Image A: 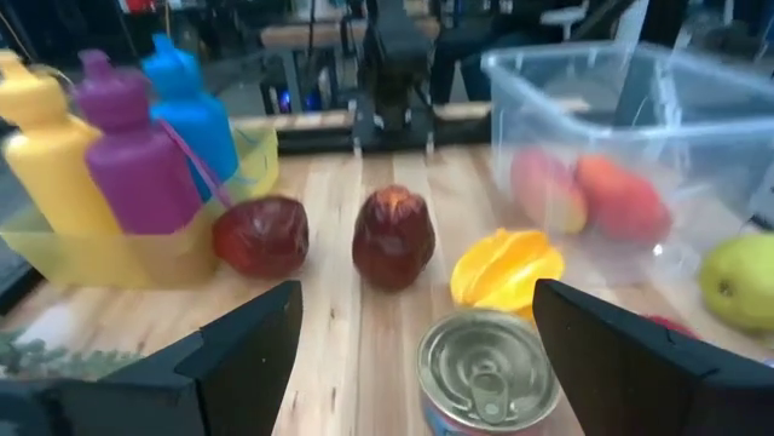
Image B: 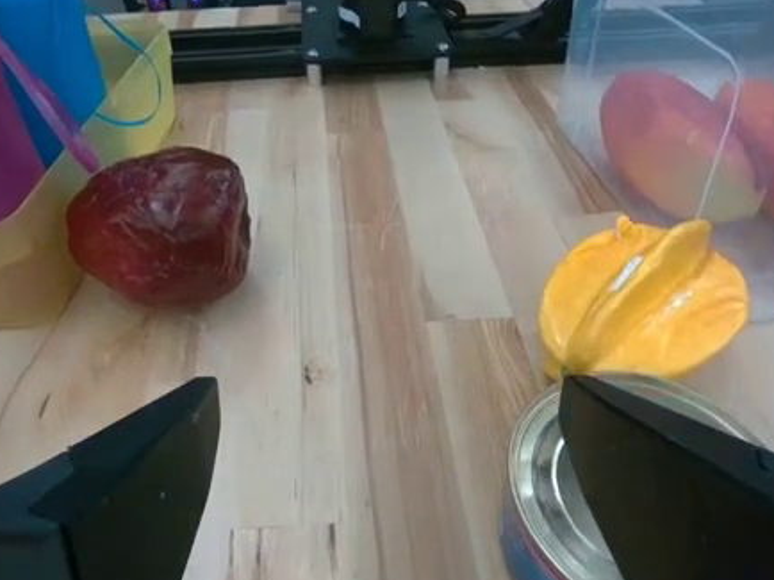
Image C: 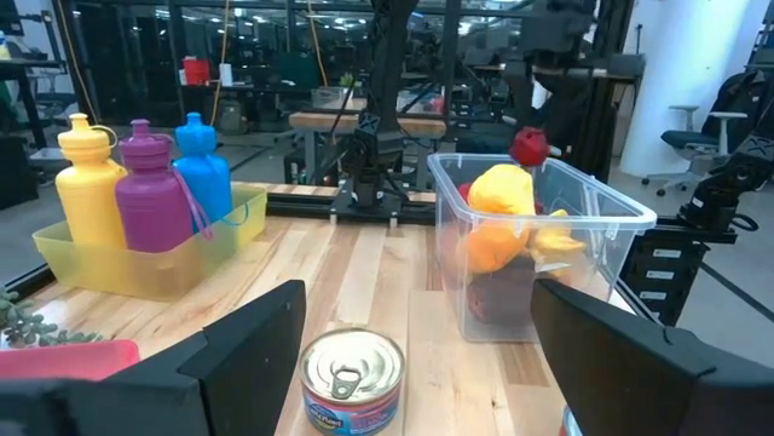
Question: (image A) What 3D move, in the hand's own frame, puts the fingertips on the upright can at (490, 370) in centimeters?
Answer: 4.9 centimetres right; 10.7 centimetres down; 9.2 centimetres forward

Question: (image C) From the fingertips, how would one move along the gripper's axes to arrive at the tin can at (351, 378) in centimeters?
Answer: 4.1 centimetres left; 16.7 centimetres down; 15.2 centimetres forward

